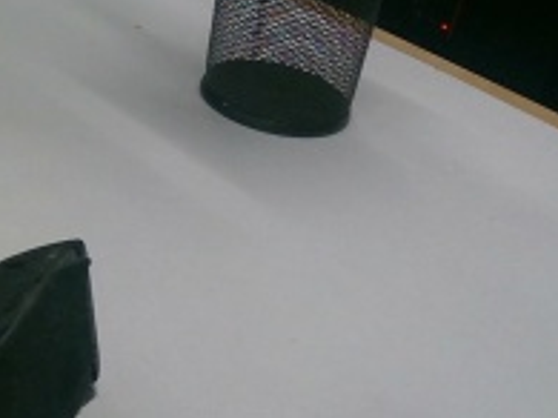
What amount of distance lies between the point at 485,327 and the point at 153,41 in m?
0.265

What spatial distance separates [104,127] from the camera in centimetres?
28.4

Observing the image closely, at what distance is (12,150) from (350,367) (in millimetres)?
159

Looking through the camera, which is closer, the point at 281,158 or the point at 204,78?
the point at 281,158

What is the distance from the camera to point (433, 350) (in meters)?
0.206

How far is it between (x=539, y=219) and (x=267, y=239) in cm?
14.6

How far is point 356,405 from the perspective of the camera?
18.0 cm

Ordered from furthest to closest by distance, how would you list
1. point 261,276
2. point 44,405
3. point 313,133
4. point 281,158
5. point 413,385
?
point 313,133 > point 281,158 > point 261,276 > point 413,385 > point 44,405

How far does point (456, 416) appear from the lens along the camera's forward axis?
0.183 meters

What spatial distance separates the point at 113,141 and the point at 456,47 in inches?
69.36

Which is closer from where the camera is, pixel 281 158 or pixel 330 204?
pixel 330 204

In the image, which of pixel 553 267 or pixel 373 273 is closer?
pixel 373 273

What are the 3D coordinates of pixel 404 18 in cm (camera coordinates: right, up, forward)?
(40.6, 60.8, 197.5)

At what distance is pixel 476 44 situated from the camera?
181.3 centimetres

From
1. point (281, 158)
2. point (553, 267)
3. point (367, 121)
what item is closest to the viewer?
point (553, 267)

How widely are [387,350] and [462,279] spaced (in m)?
0.060

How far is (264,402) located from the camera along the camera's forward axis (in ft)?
0.573

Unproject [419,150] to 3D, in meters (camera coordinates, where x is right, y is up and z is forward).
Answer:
(0.077, 0.032, 0.338)

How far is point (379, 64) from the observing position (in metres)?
0.443

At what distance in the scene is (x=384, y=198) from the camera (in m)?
0.284

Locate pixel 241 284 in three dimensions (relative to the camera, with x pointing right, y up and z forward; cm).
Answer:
(-1.2, -2.6, 21.5)

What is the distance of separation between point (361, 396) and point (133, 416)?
0.216 ft

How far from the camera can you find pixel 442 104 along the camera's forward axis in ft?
1.326
